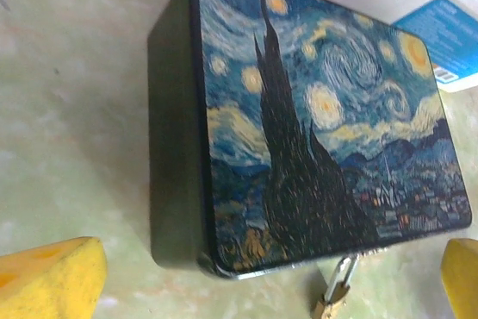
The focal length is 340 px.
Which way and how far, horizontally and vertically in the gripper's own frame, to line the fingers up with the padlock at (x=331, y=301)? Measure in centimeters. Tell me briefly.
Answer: Go 4.4cm right and 16.2cm down.
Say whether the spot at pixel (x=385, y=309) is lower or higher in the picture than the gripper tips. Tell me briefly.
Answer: The spot at pixel (x=385, y=309) is lower in the picture.
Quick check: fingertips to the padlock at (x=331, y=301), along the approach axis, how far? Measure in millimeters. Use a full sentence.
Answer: Only counting the approach direction, the padlock at (x=331, y=301) is forward of the fingertip plane by 88mm.
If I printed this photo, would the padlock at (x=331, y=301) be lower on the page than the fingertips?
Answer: Yes.
